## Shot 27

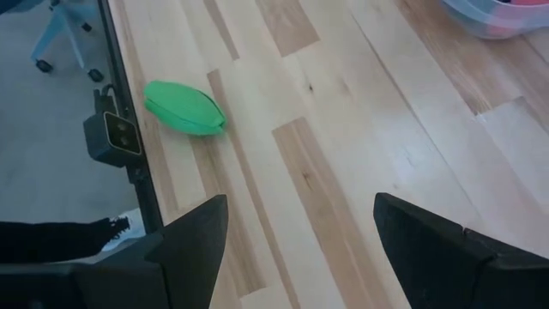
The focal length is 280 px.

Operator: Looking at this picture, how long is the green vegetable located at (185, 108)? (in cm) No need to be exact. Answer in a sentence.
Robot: The object referred to as the green vegetable located at (185, 108) is roughly 9 cm long.
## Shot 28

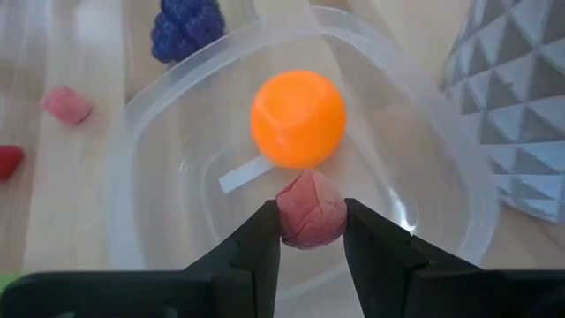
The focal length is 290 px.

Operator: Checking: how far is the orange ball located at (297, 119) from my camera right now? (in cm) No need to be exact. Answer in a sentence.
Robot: The orange ball located at (297, 119) is at a depth of 14 cm.
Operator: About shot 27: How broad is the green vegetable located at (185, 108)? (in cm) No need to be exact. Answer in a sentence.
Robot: The real-world width of the green vegetable located at (185, 108) is close to 5 cm.
